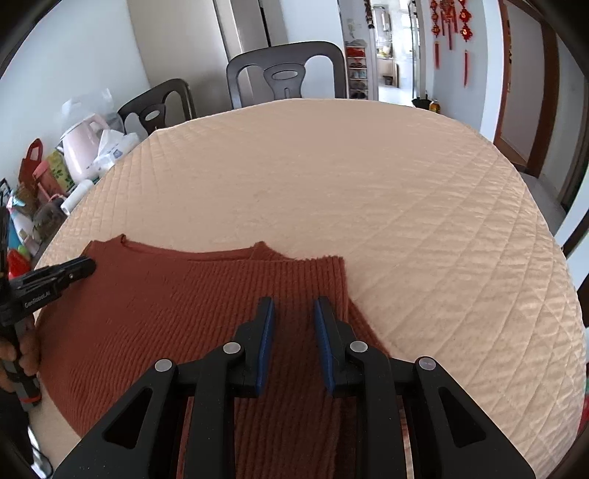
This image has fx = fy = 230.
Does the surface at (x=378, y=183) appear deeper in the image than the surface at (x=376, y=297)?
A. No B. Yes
B
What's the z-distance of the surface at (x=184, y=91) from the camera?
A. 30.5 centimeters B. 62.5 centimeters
B
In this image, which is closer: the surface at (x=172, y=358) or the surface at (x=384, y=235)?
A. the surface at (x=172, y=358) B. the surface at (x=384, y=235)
A
